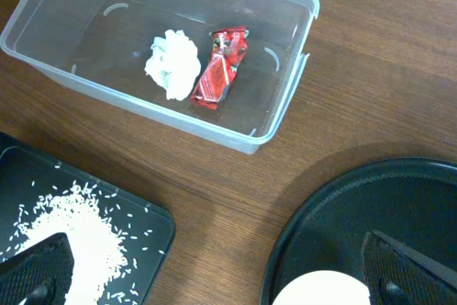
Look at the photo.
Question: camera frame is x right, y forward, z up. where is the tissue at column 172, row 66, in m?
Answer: [-0.057, 0.374, 0.095]

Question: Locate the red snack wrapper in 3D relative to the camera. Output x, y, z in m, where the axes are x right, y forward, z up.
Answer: [0.015, 0.396, 0.137]

